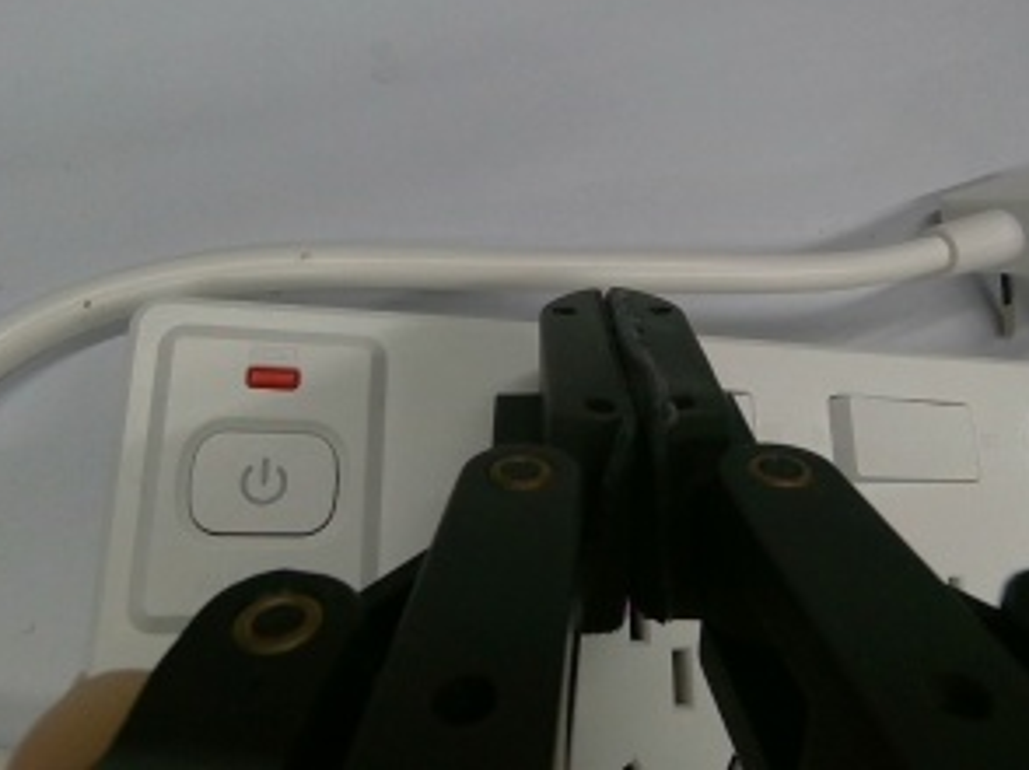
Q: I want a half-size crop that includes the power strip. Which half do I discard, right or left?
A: Right
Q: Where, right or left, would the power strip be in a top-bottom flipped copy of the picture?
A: Left
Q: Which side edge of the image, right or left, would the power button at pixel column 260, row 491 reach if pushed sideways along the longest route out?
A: Right
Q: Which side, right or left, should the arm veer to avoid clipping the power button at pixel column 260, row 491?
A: Right
